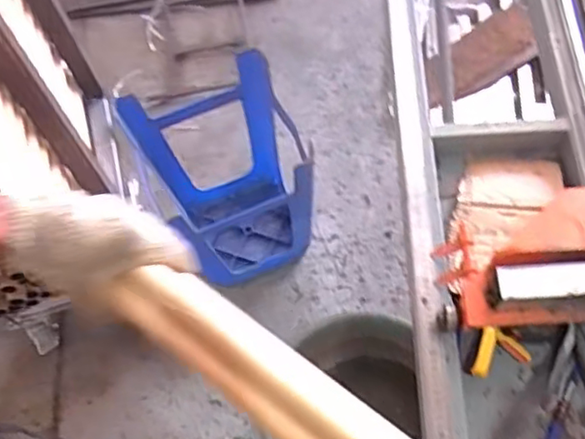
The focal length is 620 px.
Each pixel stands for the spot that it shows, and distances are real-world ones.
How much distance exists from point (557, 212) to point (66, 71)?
946mm

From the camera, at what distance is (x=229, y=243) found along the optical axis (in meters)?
1.572

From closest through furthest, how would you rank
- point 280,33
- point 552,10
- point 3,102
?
point 3,102, point 552,10, point 280,33

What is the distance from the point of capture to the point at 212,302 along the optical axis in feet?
1.842

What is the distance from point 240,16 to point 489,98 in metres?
0.770

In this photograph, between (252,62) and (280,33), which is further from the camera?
(280,33)

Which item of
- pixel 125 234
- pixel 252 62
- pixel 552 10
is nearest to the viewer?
pixel 125 234

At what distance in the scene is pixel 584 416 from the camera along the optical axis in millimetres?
736

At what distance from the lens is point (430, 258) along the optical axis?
32.40 inches

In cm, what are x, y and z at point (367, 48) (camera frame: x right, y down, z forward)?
(21.8, -49.0, 181.7)

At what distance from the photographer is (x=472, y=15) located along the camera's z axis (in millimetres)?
1817

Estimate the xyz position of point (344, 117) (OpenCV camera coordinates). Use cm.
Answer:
(14.4, -28.1, 172.9)

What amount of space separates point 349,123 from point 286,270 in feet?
1.521

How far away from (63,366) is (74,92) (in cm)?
61.9

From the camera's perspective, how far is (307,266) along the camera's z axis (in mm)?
1525

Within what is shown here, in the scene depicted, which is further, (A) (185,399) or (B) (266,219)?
(B) (266,219)

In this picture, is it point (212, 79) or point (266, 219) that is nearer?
point (266, 219)

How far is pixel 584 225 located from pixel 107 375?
3.527 feet

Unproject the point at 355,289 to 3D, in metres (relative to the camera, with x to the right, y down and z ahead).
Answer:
(0.151, 0.167, 1.482)

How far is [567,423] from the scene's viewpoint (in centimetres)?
74.1

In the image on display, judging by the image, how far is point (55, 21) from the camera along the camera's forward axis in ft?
3.950

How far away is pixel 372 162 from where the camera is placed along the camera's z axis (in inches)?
65.02

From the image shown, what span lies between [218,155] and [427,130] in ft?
2.947
